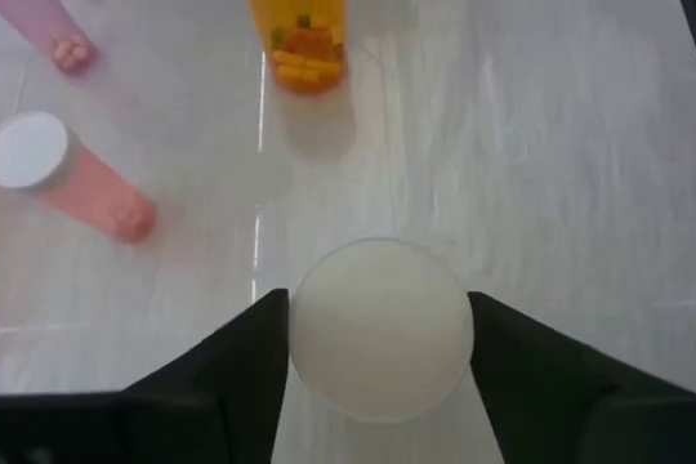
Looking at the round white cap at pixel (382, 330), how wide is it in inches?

About 1.7 inches.

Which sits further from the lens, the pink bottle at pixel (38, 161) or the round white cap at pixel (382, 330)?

The pink bottle.

